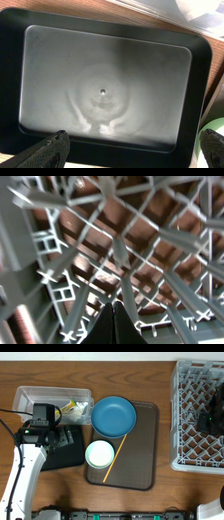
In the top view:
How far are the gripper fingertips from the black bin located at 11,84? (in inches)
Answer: 8.3 inches
